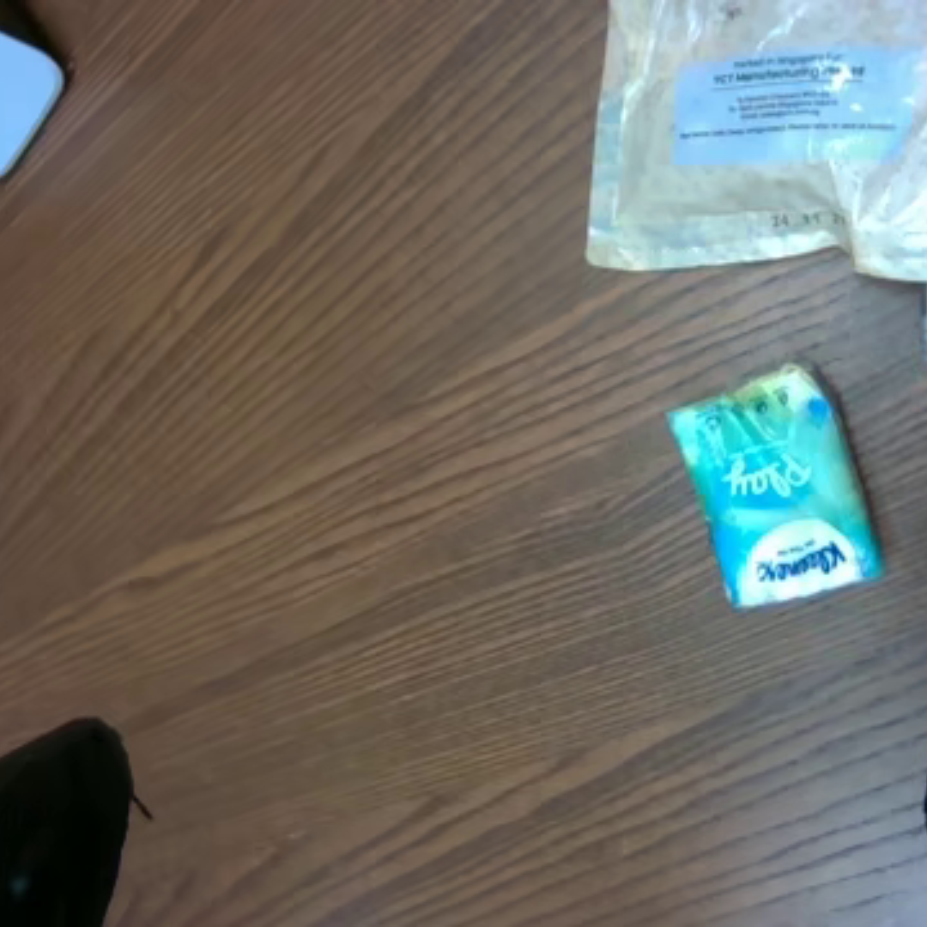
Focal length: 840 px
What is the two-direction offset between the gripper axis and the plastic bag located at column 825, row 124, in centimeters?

8.8 centimeters right, 5.9 centimeters up

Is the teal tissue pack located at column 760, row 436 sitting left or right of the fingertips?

right

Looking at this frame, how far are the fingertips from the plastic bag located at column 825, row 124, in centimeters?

22.9 centimeters

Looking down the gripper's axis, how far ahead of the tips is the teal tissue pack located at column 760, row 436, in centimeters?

17.8 centimeters

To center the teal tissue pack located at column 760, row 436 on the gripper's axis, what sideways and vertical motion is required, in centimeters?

7.3 centimeters right, 3.4 centimeters down

